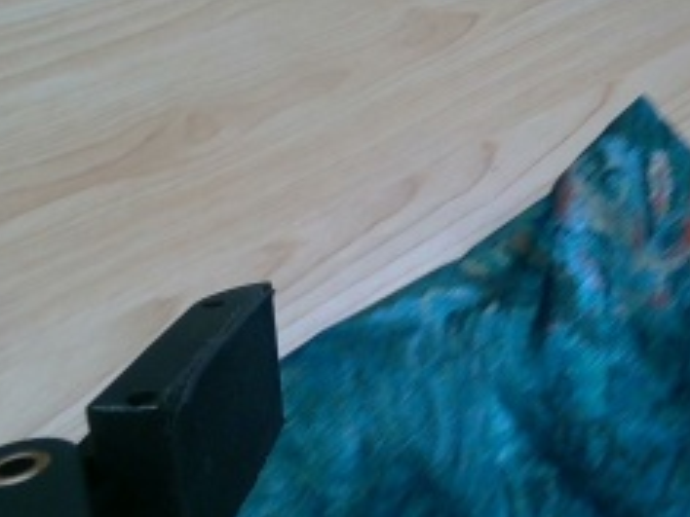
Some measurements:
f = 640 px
[request] Which sits further from the lens, pixel x=182, y=369 or pixel x=133, y=51?
[reply] pixel x=133, y=51
[request] How far from pixel x=133, y=51 is pixel x=162, y=208?
[reply] about 3.1in
[request] How far from the camera would you say pixel x=1, y=112 is?
[reply] about 8.9in
[request] Can you measure pixel x=1, y=235 to pixel x=182, y=369?
[reply] about 5.8in
[request] What depth does the camera see pixel x=1, y=235 at?
[reply] about 7.7in
[request] camera to pixel x=565, y=343 longer than camera to pixel x=162, y=208? Reply YES or NO.
[reply] NO
